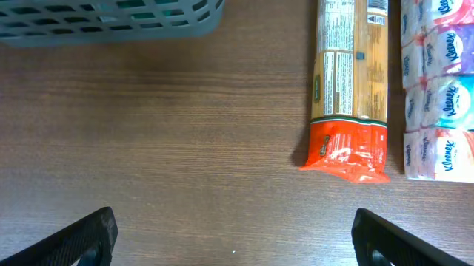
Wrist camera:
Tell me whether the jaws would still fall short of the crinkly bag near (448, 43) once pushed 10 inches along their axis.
Nope.
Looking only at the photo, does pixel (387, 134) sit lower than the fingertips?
Nope.
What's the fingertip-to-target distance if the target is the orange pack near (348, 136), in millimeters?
206 millimeters.
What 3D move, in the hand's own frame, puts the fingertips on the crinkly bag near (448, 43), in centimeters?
21.5 centimeters right, 5.4 centimeters up and 18.7 centimeters forward.
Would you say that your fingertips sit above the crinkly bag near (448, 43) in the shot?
Nope.
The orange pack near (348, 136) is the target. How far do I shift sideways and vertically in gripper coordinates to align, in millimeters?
121 millimeters right and 40 millimeters down.
